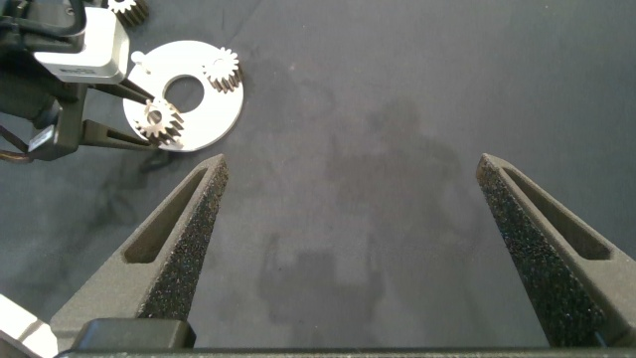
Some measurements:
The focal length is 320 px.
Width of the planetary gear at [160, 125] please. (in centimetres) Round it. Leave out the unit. 4
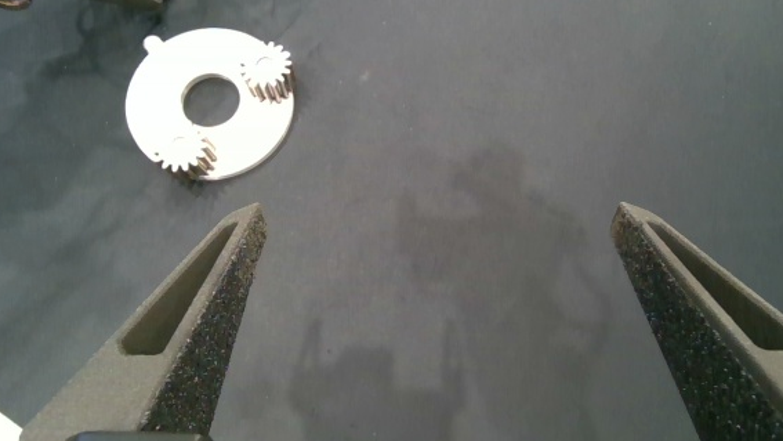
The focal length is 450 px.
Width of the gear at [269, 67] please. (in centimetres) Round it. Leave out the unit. 4
